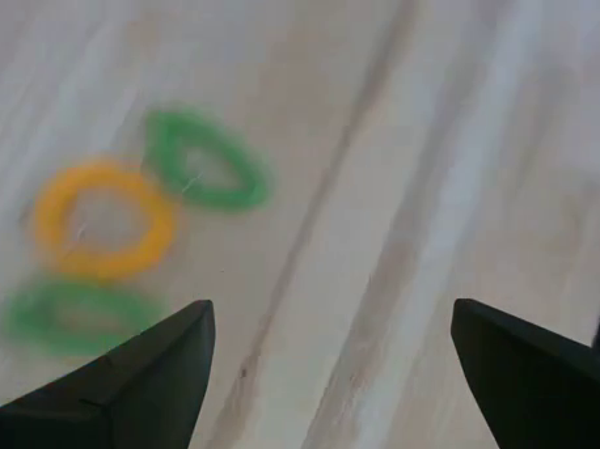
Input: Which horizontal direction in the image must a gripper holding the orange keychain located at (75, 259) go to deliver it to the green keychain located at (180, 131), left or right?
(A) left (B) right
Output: B
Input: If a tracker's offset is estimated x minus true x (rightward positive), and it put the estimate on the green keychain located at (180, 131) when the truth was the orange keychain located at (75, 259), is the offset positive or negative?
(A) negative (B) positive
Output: B
